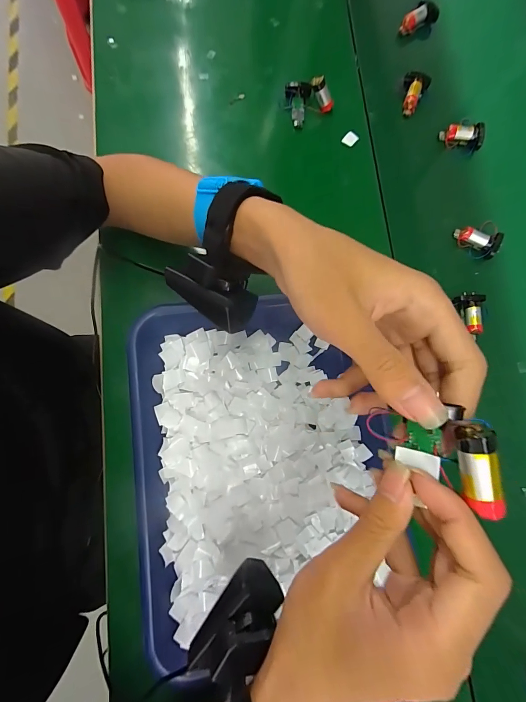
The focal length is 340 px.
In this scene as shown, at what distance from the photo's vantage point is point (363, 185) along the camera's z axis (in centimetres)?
43.0

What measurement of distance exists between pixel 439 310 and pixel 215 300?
13.6 cm

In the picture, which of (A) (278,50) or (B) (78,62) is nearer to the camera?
(A) (278,50)

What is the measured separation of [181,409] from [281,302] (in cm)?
15.1

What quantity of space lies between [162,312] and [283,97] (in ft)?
1.06

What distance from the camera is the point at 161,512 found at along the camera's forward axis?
321mm

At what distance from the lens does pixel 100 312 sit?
1.212 feet

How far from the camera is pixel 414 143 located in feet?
1.49

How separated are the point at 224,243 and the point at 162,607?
1.050 feet

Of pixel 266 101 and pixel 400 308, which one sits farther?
pixel 266 101

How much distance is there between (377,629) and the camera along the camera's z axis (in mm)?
142

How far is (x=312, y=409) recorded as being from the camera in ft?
1.19

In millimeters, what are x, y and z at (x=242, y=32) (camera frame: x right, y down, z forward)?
(-27, -417, 446)

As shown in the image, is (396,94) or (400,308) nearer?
(400,308)

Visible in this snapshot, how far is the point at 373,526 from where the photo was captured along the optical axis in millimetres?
164

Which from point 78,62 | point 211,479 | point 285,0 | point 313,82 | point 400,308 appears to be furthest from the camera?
point 78,62

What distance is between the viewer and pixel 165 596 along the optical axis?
0.31 metres

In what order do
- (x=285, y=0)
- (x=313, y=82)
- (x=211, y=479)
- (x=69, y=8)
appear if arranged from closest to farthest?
(x=211, y=479) → (x=313, y=82) → (x=285, y=0) → (x=69, y=8)

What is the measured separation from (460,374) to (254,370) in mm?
224

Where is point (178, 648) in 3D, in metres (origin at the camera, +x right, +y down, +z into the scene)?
(-0.076, 0.266, 0.304)

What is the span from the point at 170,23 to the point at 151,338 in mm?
435

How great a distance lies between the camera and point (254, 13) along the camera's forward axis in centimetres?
45.2

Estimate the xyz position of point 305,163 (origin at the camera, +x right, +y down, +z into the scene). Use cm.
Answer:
(5.4, -24.0, 43.6)
